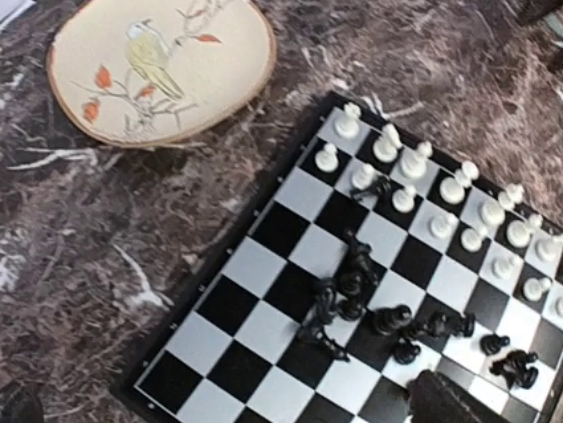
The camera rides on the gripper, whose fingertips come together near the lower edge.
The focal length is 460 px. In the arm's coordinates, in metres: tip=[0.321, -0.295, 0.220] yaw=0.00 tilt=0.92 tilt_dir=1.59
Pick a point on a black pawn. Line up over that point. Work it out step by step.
Black pawn: pixel (388, 320)
Where the gripper would land: (237, 403)
Offset right in the image ~ 0.098 m
Offset up in the image ~ 0.045 m
Image right, in the arm's axes = (cos(yaw), sin(yaw)) = (cos(0.00), sin(0.00)) = (1.000, 0.000)
Image up, in the arm's axes = (-sin(yaw), cos(yaw)) = (0.000, 1.000)
Move = offset right * image right + offset up * image up = 0.098 * (1.000, 0.000) + 0.045 * (0.000, 1.000) = (0.098, 0.045) m
Target = tip + move = (0.321, -0.295) + (0.098, 0.045) = (0.419, -0.250) m
Length of the move = sqrt(0.098**2 + 0.045**2) = 0.108 m
Lined up before the move (within 0.02 m)? 0.108 >= 0.02, so no
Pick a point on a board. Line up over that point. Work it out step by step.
Board: pixel (223, 378)
Where the gripper would land: (237, 403)
Offset right in the image ~ -0.009 m
Offset up in the image ~ 0.016 m
Image right, in the arm's axes = (cos(yaw), sin(yaw)) = (cos(0.00), sin(0.00)) = (1.000, 0.000)
Image up, in the arm's axes = (-sin(yaw), cos(yaw)) = (0.000, 1.000)
Move = offset right * image right + offset up * image up = -0.009 * (1.000, 0.000) + 0.016 * (0.000, 1.000) = (-0.009, 0.016) m
Target = tip + move = (0.321, -0.295) + (-0.009, 0.016) = (0.312, -0.279) m
Length of the move = sqrt((-0.009)**2 + 0.016**2) = 0.018 m
Lined up before the move (within 0.02 m)? 0.018 < 0.02, so yes
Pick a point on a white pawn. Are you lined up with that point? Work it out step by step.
White pawn: pixel (347, 126)
Where the gripper would land: (237, 403)
Offset right in the image ~ 0.091 m
Offset up in the image ~ 0.193 m
Image right, in the arm's axes = (cos(yaw), sin(yaw)) = (cos(0.00), sin(0.00)) = (1.000, 0.000)
Image up, in the arm's axes = (-sin(yaw), cos(yaw)) = (0.000, 1.000)
Move = offset right * image right + offset up * image up = 0.091 * (1.000, 0.000) + 0.193 * (0.000, 1.000) = (0.091, 0.193) m
Target = tip + move = (0.321, -0.295) + (0.091, 0.193) = (0.412, -0.102) m
Length of the move = sqrt(0.091**2 + 0.193**2) = 0.213 m
Lined up (within 0.02 m)? 0.213 >= 0.02, so no
